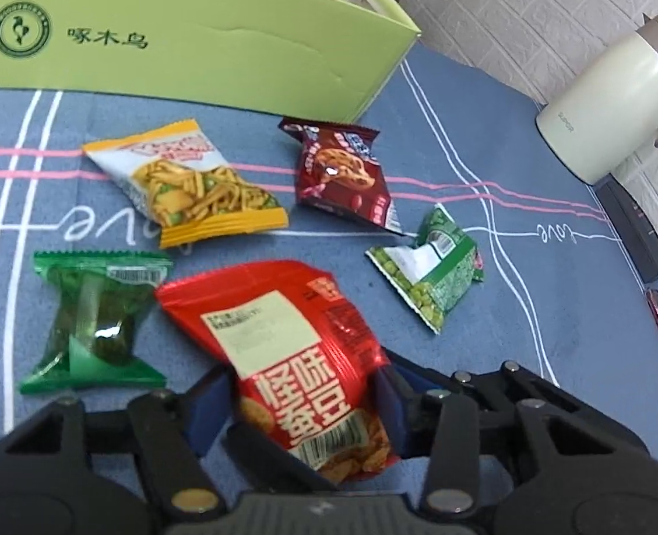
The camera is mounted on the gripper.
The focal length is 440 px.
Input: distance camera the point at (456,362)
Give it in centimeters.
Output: 23.1 cm
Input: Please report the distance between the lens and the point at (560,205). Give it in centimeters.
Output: 42.6 cm
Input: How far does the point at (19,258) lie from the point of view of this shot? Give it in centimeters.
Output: 14.8 cm
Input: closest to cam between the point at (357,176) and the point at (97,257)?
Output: The point at (97,257)
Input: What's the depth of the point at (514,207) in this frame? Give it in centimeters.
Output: 36.3 cm
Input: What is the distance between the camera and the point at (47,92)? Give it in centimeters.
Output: 19.5 cm
